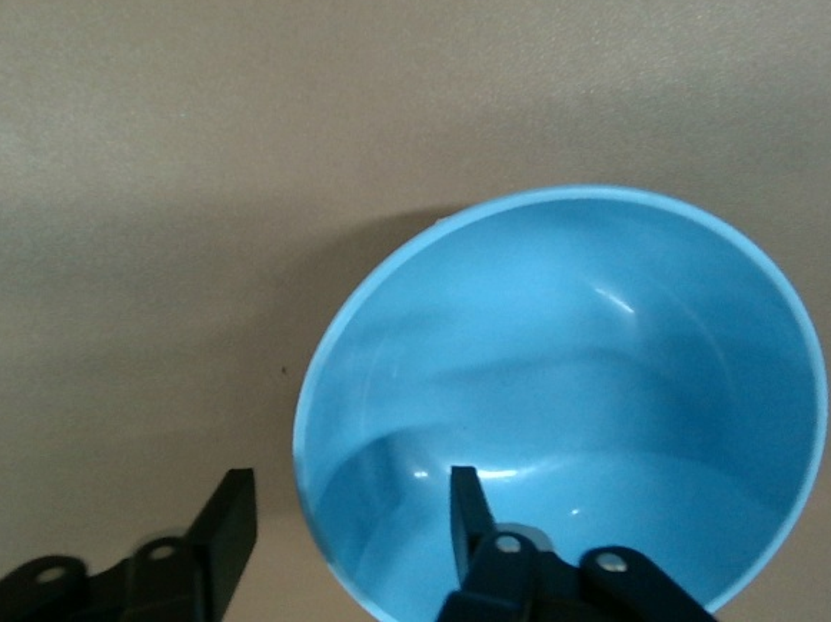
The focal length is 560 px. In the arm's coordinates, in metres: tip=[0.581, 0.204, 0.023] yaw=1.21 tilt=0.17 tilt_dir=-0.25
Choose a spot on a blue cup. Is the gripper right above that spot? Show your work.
Blue cup: at (591, 343)
Spot straight below the gripper: (353, 494)
Offset right in the picture ≈ 0.077 m
Offset up in the picture ≈ 0.037 m
Picture right, in the arm's axes = (cos(yaw), sin(yaw)) = (cos(1.21), sin(1.21)) = (0.353, 0.936)
Picture up, in the arm's axes = (-sin(yaw), cos(yaw)) = (-0.936, 0.353)
Move = offset right * picture right + offset up * picture up = 0.077 * (0.353, 0.936) + 0.037 * (-0.936, 0.353) = (-0.007, 0.085) m
Target = tip + move = (0.581, 0.204) + (-0.007, 0.085) = (0.574, 0.289) m
Distance to move = sqrt((-0.007)^2 + 0.085^2) = 0.085 m
Lined up (within 0.02 m)? 0.085 >= 0.02, so no
